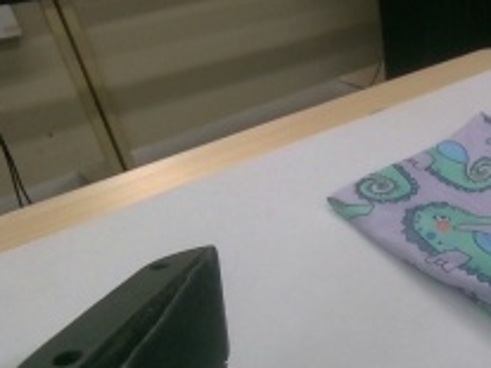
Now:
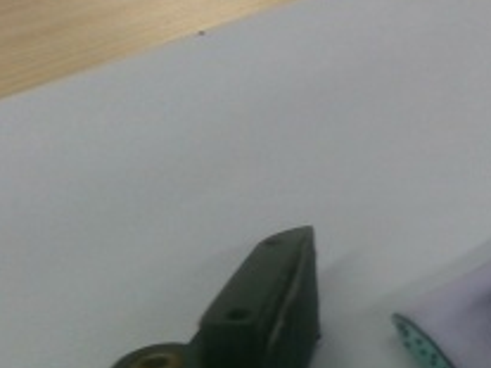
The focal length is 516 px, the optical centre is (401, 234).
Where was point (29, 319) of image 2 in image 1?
[224, 218]
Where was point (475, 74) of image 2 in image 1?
[359, 152]
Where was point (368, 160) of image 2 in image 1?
[322, 176]
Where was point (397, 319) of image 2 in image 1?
[329, 199]
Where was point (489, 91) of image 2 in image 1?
[364, 156]
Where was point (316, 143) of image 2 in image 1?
[304, 175]
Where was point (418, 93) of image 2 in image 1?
[339, 159]
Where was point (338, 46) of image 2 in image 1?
[310, 152]
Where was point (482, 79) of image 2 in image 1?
[362, 153]
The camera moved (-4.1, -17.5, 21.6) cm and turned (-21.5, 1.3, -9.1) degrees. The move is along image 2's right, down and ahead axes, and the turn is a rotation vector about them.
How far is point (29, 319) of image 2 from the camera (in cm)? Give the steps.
Same point in image 1: (224, 218)
Lens distortion: small
With the camera's turn undone = (224, 218) rotated by (21.5, -1.3, 9.1) degrees = (214, -22)
Disparity in y = -22 - 319 = -341 px
Pixels from centre = -22 - 234 = -256 px
Depth = (focal length · move down - pixels from centre · move ahead) / disparity = (516 · (-17.5) - (-256) · 21.6) / (-341) = (-9030 - (-5529.6)) / (-341) = -3500.4 / (-341) = 10.3 cm
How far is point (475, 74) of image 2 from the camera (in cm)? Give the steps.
Same point in image 1: (359, 152)
Lens distortion: small
With the camera's turn undone = (359, 152) rotated by (21.5, -1.3, 9.1) degrees = (373, -78)
Disparity in y = -78 - 74 = -152 px
Pixels from centre = -78 - 234 = -312 px
Depth = (focal length · move down - pixels from centre · move ahead) / disparity = (516 · (-17.5) - (-312) · 21.6) / (-152) = (-9030 - (-6739.2)) / (-152) = -2290.8 / (-152) = 15.1 cm
